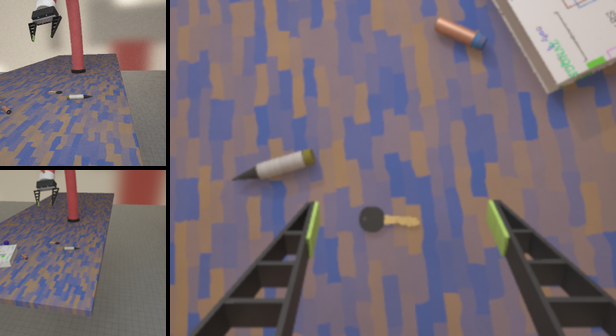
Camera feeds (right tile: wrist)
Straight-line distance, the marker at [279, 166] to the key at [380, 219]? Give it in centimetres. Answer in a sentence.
The 3D distance between the marker at [279, 166] and the key at [380, 219] comes to 10.8 centimetres.
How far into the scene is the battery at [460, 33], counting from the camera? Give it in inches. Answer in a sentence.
The range from the camera to the battery at [460, 33] is 14.1 inches.
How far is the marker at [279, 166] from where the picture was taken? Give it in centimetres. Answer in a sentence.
The depth of the marker at [279, 166] is 35.8 centimetres.
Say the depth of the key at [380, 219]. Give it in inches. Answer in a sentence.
In this image, the depth of the key at [380, 219] is roughly 14.0 inches.
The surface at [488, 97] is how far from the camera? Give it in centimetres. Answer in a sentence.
The camera is separated from the surface at [488, 97] by 36.3 centimetres.
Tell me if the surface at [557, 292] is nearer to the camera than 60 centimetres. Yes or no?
yes
